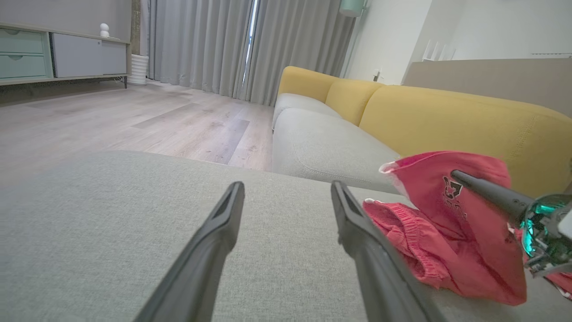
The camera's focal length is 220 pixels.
How much distance lies between the garment seen at 429,250 and the spot at pixel 489,87, point to point (centimeters)?
Answer:
124.5
I need to know which is nearer the camera, the spot at pixel 195,92 or the garment seen at 429,250.
Answer:
garment seen at 429,250
How far into the scene is the spot at pixel 106,292, counting from the camera (centimeters)?
Answer:
17.0
Say which is nearer to the lens: the spot at pixel 366,69 or the spot at pixel 472,84.
Answer:
spot at pixel 472,84
does the spot at pixel 337,145 sit closer to the lens than the spot at pixel 367,115 does
Return a boolean.
Answer:
true
Need depth of the spot at pixel 489,87 from the camera. Measure in centimeters.
Answer:
102.2
